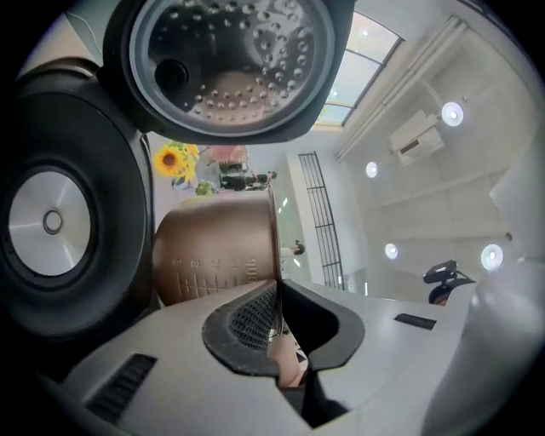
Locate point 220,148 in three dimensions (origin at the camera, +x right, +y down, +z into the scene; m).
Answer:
(-1.066, -1.310, 2.167)

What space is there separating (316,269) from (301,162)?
418.5 cm

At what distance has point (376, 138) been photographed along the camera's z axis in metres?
3.698

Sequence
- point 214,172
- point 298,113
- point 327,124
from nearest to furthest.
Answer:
point 298,113 < point 214,172 < point 327,124

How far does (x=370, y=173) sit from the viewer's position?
12.351 feet

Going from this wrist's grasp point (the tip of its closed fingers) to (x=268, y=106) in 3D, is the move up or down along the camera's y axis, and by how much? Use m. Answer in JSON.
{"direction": "up", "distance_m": 0.216}

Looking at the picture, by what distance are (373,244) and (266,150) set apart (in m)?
5.747

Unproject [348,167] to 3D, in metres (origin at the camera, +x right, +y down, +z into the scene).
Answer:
(3.218, -2.276, 5.202)

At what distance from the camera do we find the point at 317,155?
16.488ft

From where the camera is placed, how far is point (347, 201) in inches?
193.50

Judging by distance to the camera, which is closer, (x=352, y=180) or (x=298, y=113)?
(x=298, y=113)

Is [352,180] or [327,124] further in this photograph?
[352,180]

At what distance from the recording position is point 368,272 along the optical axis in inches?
191.62

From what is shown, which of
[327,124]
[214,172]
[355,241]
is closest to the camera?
[214,172]

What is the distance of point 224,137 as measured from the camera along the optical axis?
18.3 centimetres

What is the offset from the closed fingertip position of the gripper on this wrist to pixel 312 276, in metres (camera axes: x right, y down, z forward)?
(1.257, 2.089, 4.287)

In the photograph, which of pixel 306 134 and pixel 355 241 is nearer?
pixel 306 134

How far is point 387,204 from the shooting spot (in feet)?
13.275

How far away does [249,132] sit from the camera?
178 millimetres

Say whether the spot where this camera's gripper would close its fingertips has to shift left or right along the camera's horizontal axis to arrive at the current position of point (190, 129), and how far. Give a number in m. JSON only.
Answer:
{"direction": "left", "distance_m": 0.144}

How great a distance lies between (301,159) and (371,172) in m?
2.660

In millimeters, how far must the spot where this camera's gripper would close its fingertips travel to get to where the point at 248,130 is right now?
208

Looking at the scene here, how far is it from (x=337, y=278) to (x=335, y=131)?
5517 millimetres

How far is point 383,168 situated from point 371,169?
77.9cm

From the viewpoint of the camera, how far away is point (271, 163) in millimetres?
5374

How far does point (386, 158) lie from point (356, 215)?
97.42 inches

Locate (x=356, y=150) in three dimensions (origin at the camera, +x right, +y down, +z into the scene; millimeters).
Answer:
(3418, -2923, 4727)
